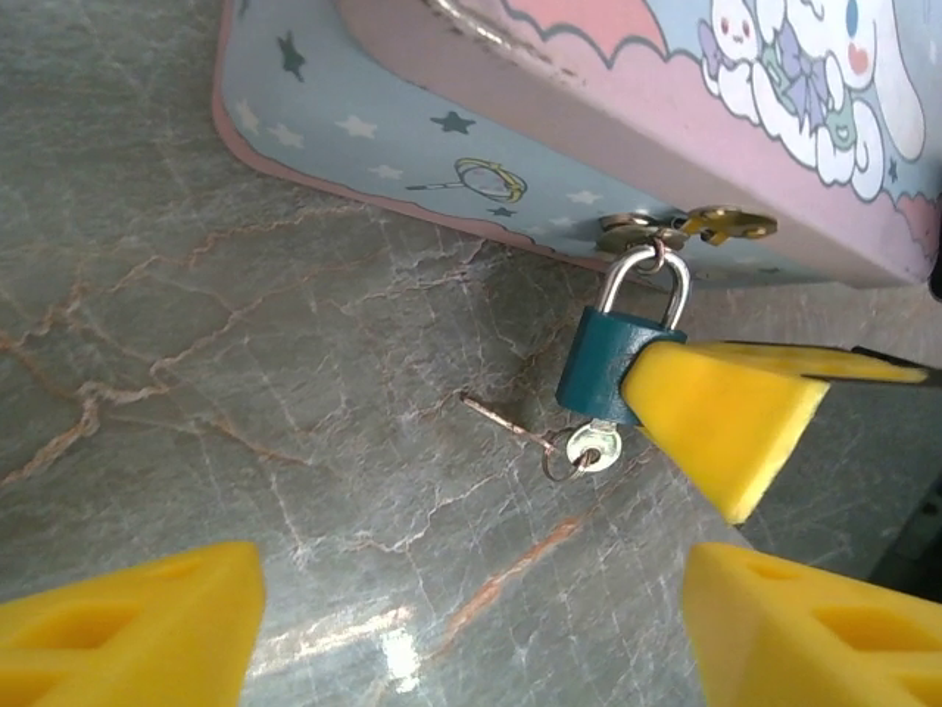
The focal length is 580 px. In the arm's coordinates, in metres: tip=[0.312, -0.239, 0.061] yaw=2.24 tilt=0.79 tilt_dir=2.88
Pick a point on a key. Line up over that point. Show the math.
Key: pixel (589, 447)
Spot straight below the gripper: (336, 506)
Gap right in the image ≈ 0.057 m
Gap up in the image ≈ 0.010 m
Image right, in the arm's axes = (cos(yaw), sin(yaw)) = (cos(2.24), sin(2.24)) = (-0.620, 0.784)
Image up, in the arm's axes = (-sin(yaw), cos(yaw)) = (-0.784, -0.620)
Move = gap right * image right + gap up * image up = 0.057 * (-0.620, 0.784) + 0.010 * (-0.784, -0.620) = (-0.043, 0.038) m
Goal = tip + move = (0.312, -0.239) + (-0.043, 0.038) = (0.269, -0.201) m
Length of the move = sqrt((-0.043)^2 + 0.038^2) = 0.057 m
Lined up to begin with (within 0.02 m)? 0.057 >= 0.02, so no
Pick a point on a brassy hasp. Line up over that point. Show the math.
Brassy hasp: pixel (692, 226)
Spot straight below the gripper: (336, 506)
Gap right in the image ≈ 0.049 m
Gap up in the image ≈ 0.058 m
Image right, in the arm's axes = (cos(yaw), sin(yaw)) = (cos(2.24), sin(2.24)) = (-0.620, 0.784)
Image up, in the arm's axes = (-sin(yaw), cos(yaw)) = (-0.784, -0.620)
Move = gap right * image right + gap up * image up = 0.049 * (-0.620, 0.784) + 0.058 * (-0.784, -0.620) = (-0.076, 0.002) m
Goal = tip + move = (0.312, -0.239) + (-0.076, 0.002) = (0.236, -0.237) m
Length of the move = sqrt((-0.076)^2 + 0.002^2) = 0.076 m
Lined up to begin with (within 0.02 m)? 0.076 >= 0.02, so no
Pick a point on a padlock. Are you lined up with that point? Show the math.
Padlock: pixel (599, 361)
Spot straight below the gripper: (336, 506)
Gap right in the image ≈ 0.047 m
Gap up in the image ≈ 0.033 m
Image right, in the arm's axes = (cos(yaw), sin(yaw)) = (cos(2.24), sin(2.24)) = (-0.620, 0.784)
Image up, in the arm's axes = (-sin(yaw), cos(yaw)) = (-0.784, -0.620)
Move = gap right * image right + gap up * image up = 0.047 * (-0.620, 0.784) + 0.033 * (-0.784, -0.620) = (-0.055, 0.016) m
Goal = tip + move = (0.312, -0.239) + (-0.055, 0.016) = (0.257, -0.223) m
Length of the move = sqrt((-0.055)^2 + 0.016^2) = 0.057 m
Lined up (within 0.02 m)? 0.057 >= 0.02, so no
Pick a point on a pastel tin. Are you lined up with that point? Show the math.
Pastel tin: pixel (442, 133)
Spot straight below the gripper: (336, 506)
Gap right in the image ≈ -0.003 m
Gap up in the image ≈ 0.071 m
Image right, in the arm's axes = (cos(yaw), sin(yaw)) = (cos(2.24), sin(2.24)) = (-0.620, 0.784)
Image up, in the arm's axes = (-sin(yaw), cos(yaw)) = (-0.784, -0.620)
Move = gap right * image right + gap up * image up = -0.003 * (-0.620, 0.784) + 0.071 * (-0.784, -0.620) = (-0.054, -0.046) m
Goal = tip + move = (0.312, -0.239) + (-0.054, -0.046) = (0.258, -0.285) m
Length of the move = sqrt((-0.054)^2 + (-0.046)^2) = 0.071 m
Lined up (within 0.02 m)? 0.071 >= 0.02, so no
